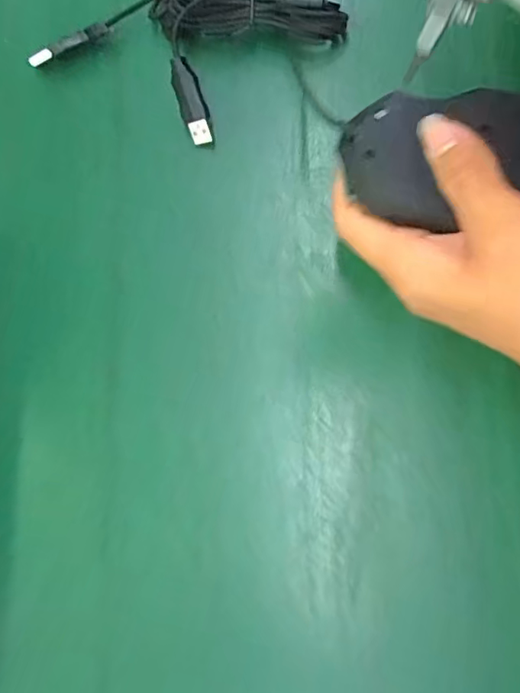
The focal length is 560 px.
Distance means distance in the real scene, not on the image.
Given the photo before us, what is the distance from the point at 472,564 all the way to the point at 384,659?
2.53 inches

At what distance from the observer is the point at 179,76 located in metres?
0.297

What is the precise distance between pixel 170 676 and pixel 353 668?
93 millimetres

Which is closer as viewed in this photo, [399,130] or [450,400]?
[399,130]

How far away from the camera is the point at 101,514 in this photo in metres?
0.336

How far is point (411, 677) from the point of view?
0.306 m

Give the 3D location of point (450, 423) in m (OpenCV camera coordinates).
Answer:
(0.105, 0.041, 0.307)

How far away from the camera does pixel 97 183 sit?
353 mm

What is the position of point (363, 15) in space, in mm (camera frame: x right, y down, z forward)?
(62, -203, 310)

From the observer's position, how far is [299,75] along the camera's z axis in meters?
0.320

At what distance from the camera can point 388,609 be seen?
307mm

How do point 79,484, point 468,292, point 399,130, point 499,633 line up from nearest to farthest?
point 468,292, point 399,130, point 499,633, point 79,484

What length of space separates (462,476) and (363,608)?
0.274ft

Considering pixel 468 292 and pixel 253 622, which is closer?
pixel 468 292

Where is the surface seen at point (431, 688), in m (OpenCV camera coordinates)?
(0.088, 0.167, 0.304)

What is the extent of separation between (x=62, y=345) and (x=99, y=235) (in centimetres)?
6.9

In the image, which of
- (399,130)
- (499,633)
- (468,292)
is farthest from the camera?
(499,633)

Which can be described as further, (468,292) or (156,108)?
(156,108)

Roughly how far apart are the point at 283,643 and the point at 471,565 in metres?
0.104

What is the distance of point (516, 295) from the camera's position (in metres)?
0.189

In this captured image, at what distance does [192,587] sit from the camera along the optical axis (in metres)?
0.327

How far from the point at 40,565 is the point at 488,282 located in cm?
27.6

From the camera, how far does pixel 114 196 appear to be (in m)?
0.351
